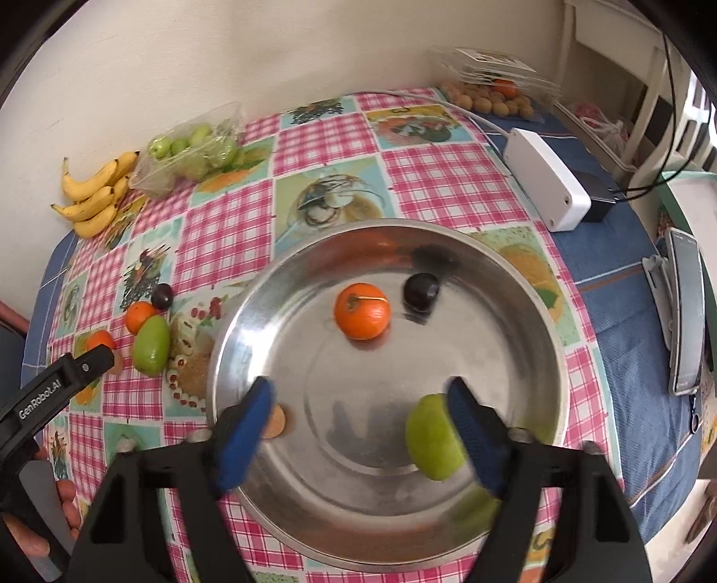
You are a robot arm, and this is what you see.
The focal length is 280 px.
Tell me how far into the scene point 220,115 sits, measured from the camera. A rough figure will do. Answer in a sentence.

Seen from the camera, point 220,115 lies at a depth of 0.31 m.

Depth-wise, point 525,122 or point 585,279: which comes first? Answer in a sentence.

Depth-wise, of point 525,122 and point 585,279, the nearer is point 585,279.

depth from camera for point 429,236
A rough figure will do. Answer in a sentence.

The depth at point 429,236 is 0.18 m.

